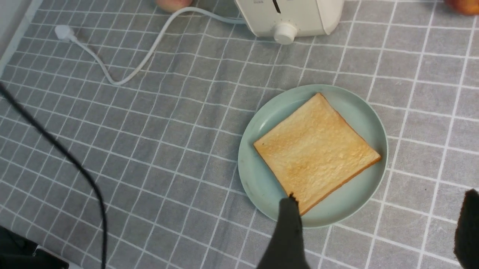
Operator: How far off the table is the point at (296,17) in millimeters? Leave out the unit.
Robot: 69
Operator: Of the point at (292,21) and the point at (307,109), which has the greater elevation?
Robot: point at (292,21)
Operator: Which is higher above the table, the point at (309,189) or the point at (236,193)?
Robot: point at (309,189)
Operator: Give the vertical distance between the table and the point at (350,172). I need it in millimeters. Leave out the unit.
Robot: 39
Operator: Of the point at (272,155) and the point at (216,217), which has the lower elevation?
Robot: point at (216,217)
